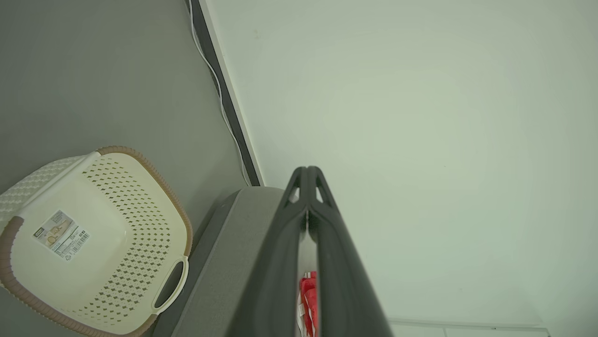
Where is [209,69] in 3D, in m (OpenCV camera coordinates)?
(-0.320, -0.323, 0.801)

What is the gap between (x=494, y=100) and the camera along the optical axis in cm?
66.6

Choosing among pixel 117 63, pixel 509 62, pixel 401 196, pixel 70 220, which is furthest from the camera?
pixel 401 196

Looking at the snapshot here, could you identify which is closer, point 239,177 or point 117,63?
point 117,63

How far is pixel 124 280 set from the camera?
443mm

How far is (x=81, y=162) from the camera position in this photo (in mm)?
270

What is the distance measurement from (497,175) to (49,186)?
1.140 meters

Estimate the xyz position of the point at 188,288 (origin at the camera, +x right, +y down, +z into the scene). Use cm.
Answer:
(-27.6, 31.5, 55.5)

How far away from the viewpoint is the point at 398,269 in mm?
1255

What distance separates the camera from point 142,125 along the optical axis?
54.7cm

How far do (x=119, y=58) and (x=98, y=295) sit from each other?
1.615 ft

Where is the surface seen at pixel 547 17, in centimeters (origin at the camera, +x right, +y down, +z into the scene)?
(61.8, -35.7, 52.1)

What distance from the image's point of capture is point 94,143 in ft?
1.438

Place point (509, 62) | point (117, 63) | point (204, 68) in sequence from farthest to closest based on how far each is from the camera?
1. point (204, 68)
2. point (509, 62)
3. point (117, 63)

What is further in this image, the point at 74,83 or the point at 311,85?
the point at 311,85

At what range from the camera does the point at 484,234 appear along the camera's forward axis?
0.965 metres

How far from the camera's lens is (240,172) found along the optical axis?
1.010 m

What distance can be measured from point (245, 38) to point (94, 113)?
1.577 feet

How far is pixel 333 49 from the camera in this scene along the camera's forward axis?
697 millimetres

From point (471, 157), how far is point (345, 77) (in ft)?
1.705

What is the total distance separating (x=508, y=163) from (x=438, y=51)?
1.556ft

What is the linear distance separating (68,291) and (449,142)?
1.053m
